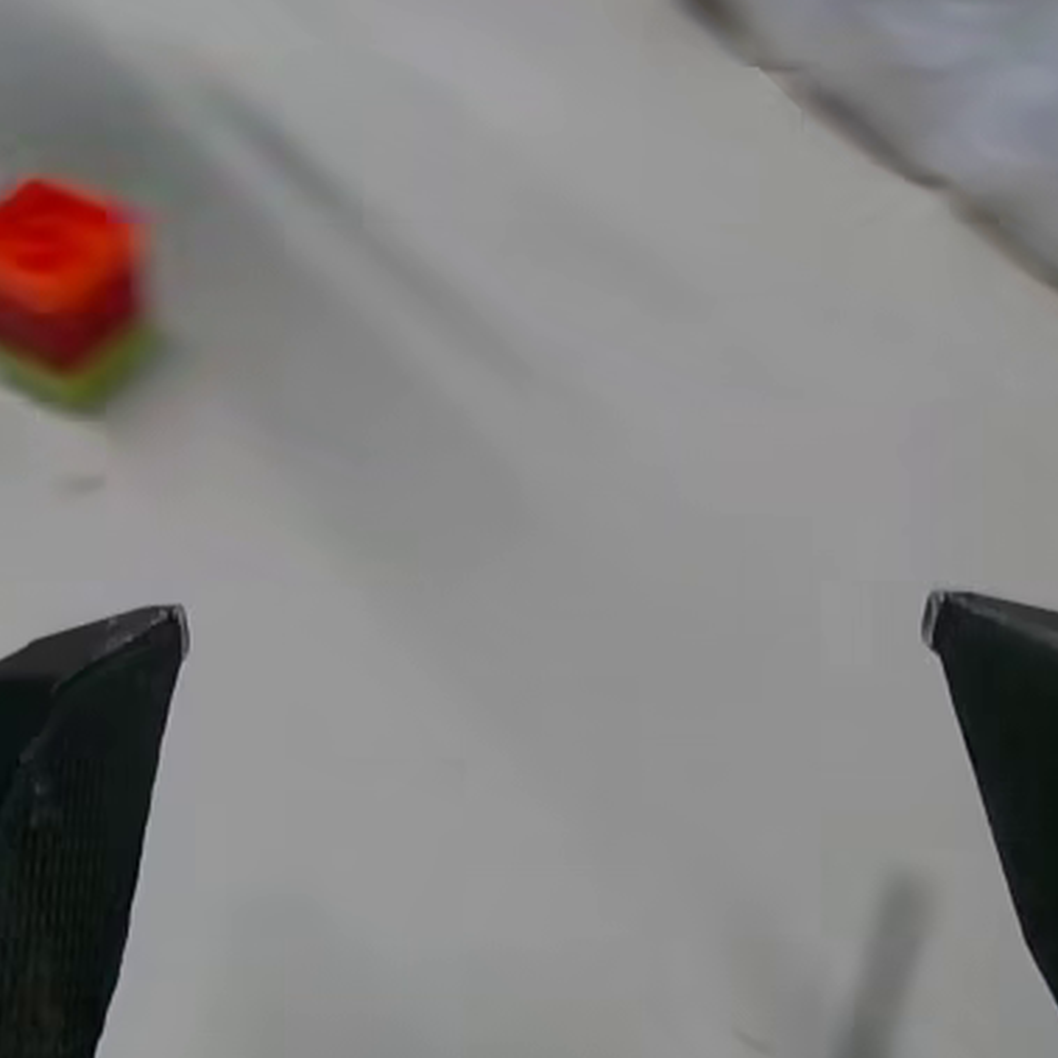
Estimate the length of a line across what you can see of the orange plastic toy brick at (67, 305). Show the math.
True size ≈ 5.2 cm
Edge pixels: (26, 181), (99, 399)
Size in pixels = √((99 - 26)² + (399 - 181)²) = 230 px
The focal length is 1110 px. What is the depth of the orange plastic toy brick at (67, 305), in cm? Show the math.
Depth = focal length · true size / size in pixels = 1110 · 5.2 / 230 = 25.1 cm
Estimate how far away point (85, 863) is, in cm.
7.8
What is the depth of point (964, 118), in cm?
34.6
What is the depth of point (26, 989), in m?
0.067
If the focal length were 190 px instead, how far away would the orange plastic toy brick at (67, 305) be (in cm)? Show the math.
Depth = focal length · true size / size in pixels = 190 · 5.2 / 230 = 4.3 cm
